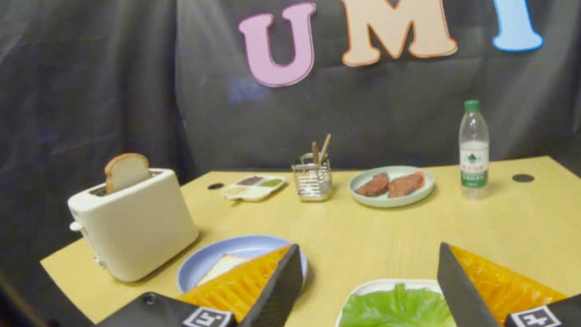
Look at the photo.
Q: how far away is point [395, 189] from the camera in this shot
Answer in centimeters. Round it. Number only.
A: 62
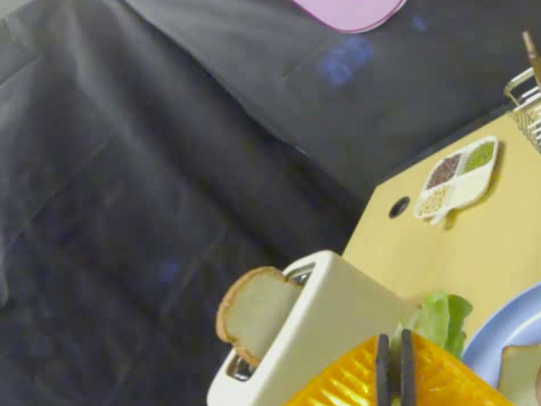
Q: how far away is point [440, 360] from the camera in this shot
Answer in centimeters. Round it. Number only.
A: 11
